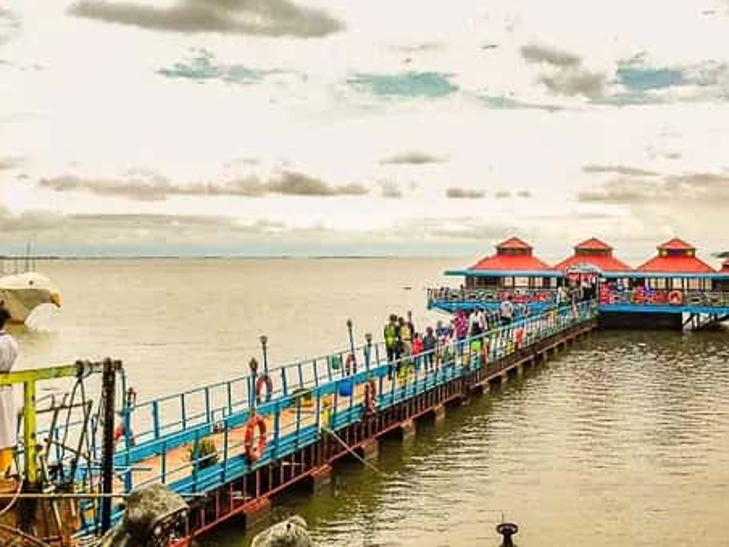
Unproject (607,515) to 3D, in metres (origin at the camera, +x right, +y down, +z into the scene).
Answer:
(4.94, 4.92, 19.10)

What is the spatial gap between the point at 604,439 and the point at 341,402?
7.96 metres

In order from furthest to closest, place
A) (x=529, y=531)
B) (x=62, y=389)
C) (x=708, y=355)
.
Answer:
(x=708, y=355), (x=62, y=389), (x=529, y=531)

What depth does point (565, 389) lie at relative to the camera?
34.6m

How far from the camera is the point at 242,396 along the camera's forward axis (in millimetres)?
36825

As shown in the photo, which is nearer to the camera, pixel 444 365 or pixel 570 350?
pixel 444 365

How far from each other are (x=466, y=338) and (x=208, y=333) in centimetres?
3628

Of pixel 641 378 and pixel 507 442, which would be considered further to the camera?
pixel 641 378

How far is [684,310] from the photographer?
51975 mm

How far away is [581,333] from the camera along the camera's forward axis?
49.9 meters

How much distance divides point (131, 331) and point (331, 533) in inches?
2131

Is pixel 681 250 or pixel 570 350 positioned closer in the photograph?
pixel 570 350

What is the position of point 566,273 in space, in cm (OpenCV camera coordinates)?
(1195, 0, 5527)

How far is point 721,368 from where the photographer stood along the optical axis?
41033 millimetres

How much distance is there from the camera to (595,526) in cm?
1834

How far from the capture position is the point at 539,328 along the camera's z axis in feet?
138

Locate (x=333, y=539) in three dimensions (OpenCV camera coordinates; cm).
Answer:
(-57, 489, 1740)

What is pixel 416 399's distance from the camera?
26901 mm

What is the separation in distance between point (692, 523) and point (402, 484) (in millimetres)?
6264

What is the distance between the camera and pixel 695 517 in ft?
62.2

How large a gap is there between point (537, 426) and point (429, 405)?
128 inches

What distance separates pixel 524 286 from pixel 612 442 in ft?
97.8

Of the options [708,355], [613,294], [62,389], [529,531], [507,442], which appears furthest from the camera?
[613,294]
